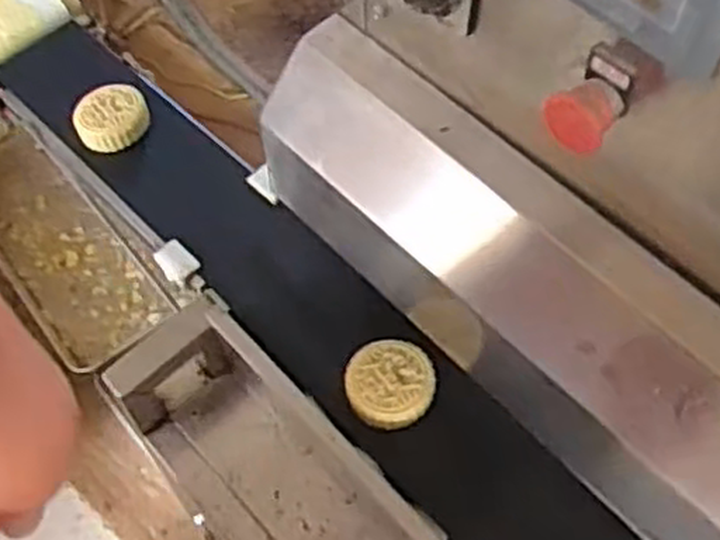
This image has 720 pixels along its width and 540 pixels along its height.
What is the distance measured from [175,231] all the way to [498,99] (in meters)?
0.386

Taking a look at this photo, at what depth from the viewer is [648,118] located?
0.519 metres

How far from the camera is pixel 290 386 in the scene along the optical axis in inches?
31.35

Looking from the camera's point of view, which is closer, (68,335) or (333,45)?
(333,45)

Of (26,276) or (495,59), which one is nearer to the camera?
(495,59)

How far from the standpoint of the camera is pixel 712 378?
0.552 m

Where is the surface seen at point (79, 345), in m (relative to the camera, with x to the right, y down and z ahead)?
(-0.471, 0.126, 1.554)

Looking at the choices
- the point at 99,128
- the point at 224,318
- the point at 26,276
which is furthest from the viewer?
the point at 26,276

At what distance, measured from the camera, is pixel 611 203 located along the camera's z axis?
0.593 metres

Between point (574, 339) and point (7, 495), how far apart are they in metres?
0.528

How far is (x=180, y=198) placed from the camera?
90.5 cm

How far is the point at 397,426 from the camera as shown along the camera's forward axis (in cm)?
76.5

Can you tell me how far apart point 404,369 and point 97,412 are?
0.884 m

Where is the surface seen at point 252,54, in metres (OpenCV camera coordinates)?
(-0.228, -0.457, 1.977)

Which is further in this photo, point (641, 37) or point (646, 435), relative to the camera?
point (646, 435)

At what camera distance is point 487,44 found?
0.609 m

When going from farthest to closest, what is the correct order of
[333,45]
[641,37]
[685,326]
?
[333,45]
[685,326]
[641,37]

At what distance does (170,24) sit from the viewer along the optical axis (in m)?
1.926

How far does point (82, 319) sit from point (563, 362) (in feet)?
3.749

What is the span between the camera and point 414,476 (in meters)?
0.769

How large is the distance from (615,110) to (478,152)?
4.93 inches

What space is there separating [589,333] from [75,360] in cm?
110.9

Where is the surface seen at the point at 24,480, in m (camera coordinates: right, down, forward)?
(-0.036, 0.023, 0.100)
